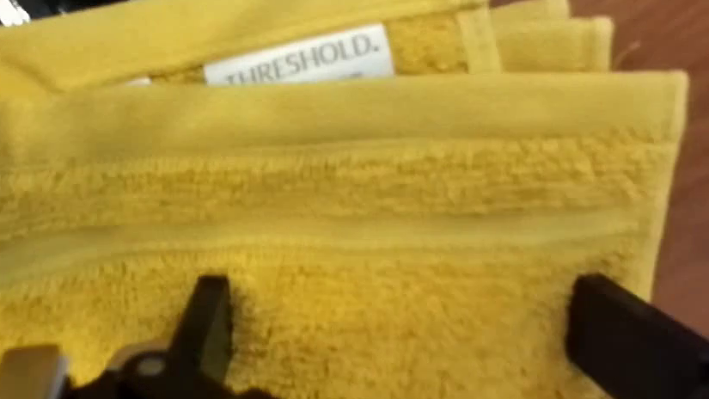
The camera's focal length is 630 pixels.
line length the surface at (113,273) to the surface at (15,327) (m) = 0.027
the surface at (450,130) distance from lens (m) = 0.139
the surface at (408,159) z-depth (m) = 0.139
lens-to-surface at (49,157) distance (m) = 0.137
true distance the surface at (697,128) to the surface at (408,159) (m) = 0.064
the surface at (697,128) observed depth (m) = 0.147
